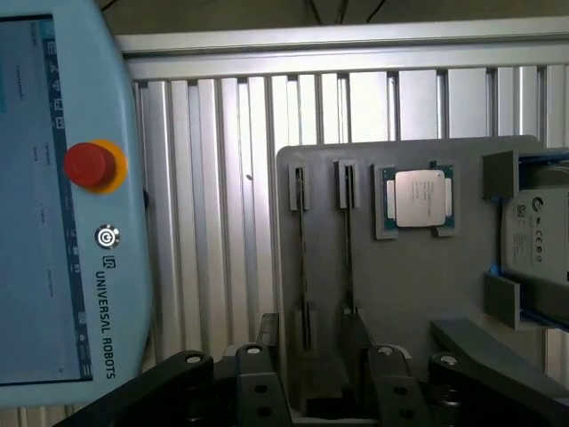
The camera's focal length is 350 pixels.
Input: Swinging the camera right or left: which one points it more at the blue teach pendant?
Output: left
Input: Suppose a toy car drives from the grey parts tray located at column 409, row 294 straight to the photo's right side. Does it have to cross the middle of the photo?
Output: no
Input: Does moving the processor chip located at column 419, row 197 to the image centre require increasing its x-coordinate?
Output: no
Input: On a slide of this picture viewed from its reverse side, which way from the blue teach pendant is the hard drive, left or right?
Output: left
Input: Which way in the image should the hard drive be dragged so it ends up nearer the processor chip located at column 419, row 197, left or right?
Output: left
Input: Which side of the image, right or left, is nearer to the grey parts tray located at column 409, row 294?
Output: right
